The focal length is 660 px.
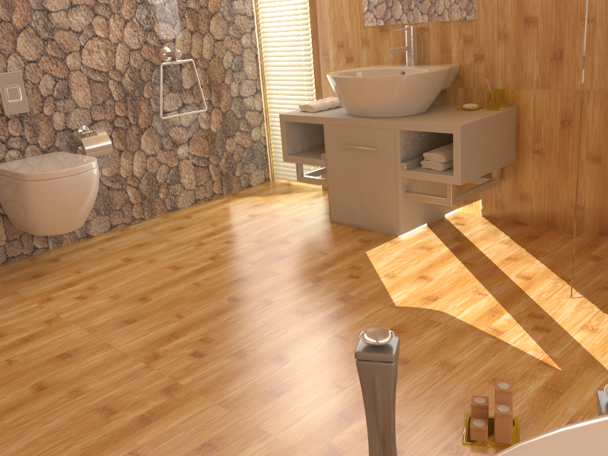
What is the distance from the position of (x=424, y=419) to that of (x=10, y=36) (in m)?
2.63

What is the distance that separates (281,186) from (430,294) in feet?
6.61

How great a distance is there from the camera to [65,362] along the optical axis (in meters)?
2.28

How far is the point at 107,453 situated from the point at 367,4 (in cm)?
274

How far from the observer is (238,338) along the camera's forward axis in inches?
92.8

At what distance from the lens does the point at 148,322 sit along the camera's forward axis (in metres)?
2.54

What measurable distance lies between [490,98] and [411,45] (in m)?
0.53

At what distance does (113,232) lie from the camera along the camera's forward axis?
372 centimetres

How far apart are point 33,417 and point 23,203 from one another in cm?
134

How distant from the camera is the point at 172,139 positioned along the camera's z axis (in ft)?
12.8

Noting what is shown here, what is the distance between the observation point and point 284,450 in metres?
1.73

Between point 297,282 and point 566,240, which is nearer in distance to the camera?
point 297,282

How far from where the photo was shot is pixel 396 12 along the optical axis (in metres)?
3.50

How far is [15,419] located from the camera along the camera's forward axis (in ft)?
6.44

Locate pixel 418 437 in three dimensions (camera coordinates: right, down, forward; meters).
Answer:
(0.30, 0.55, 1.74)

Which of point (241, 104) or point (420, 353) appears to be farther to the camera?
point (241, 104)

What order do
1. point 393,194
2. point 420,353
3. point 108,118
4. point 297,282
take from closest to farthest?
point 420,353
point 297,282
point 393,194
point 108,118

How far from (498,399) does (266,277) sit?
1.37 meters

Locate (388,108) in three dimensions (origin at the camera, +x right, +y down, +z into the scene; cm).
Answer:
(40, -57, 316)

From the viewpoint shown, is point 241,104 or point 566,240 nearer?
point 566,240

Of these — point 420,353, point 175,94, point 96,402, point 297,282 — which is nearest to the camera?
point 96,402

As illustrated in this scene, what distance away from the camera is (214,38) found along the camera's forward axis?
401 centimetres

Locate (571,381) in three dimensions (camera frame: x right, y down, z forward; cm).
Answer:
(78, 45, 194)
